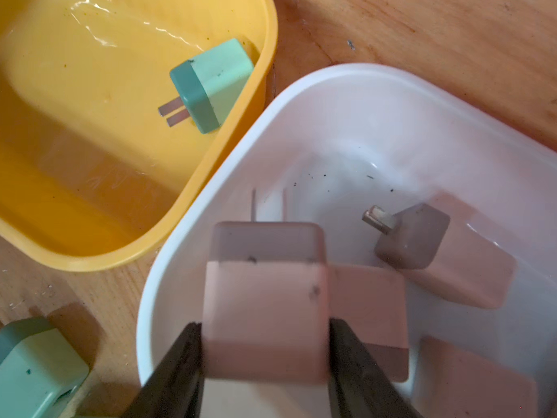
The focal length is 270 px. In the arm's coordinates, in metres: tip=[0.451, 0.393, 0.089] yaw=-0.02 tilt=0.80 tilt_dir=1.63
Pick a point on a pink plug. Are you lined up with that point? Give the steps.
Pink plug: pixel (265, 301)
Going straight down, the gripper lands at: (266, 335)
Gap right in the picture: about 0.001 m
Gap up in the picture: about 0.012 m
Picture right, in the arm's axes = (cos(yaw), sin(yaw)) = (cos(-0.02), sin(-0.02)) = (1.000, -0.020)
Picture up, in the arm's axes = (-sin(yaw), cos(yaw)) = (0.020, 1.000)
Move = gap right * picture right + gap up * picture up = 0.001 * (1.000, -0.020) + 0.012 * (0.020, 1.000) = (0.001, 0.012) m
Target = tip + move = (0.451, 0.393) + (0.001, 0.012) = (0.452, 0.405) m
Length of the move = sqrt(0.001^2 + 0.012^2) = 0.012 m
Lined up (within 0.02 m)? 0.012 < 0.02, so yes
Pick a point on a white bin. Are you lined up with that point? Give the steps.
White bin: pixel (305, 133)
Going straight down, the gripper lands at: (266, 335)
Gap right in the picture: about 0.019 m
Gap up in the picture: about 0.091 m
Picture right, in the arm's axes = (cos(yaw), sin(yaw)) = (cos(-0.02), sin(-0.02)) = (1.000, -0.020)
Picture up, in the arm's axes = (-sin(yaw), cos(yaw)) = (0.020, 1.000)
Move = gap right * picture right + gap up * picture up = 0.019 * (1.000, -0.020) + 0.091 * (0.020, 1.000) = (0.021, 0.091) m
Target = tip + move = (0.451, 0.393) + (0.021, 0.091) = (0.472, 0.484) m
Length of the move = sqrt(0.021^2 + 0.091^2) = 0.093 m
Lined up (within 0.02 m)? 0.093 >= 0.02, so no
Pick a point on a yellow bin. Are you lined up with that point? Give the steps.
Yellow bin: pixel (53, 112)
Going straight down, the gripper lands at: (266, 335)
Gap right in the picture: about -0.170 m
Gap up in the picture: about 0.130 m
Picture right, in the arm's axes = (cos(yaw), sin(yaw)) = (cos(-0.02), sin(-0.02)) = (1.000, -0.020)
Picture up, in the arm's axes = (-sin(yaw), cos(yaw)) = (0.020, 1.000)
Move = gap right * picture right + gap up * picture up = -0.170 * (1.000, -0.020) + 0.130 * (0.020, 1.000) = (-0.167, 0.133) m
Target = tip + move = (0.451, 0.393) + (-0.167, 0.133) = (0.284, 0.526) m
Length of the move = sqrt((-0.167)^2 + 0.133^2) = 0.213 m
Lined up (within 0.02 m)? 0.213 >= 0.02, so no
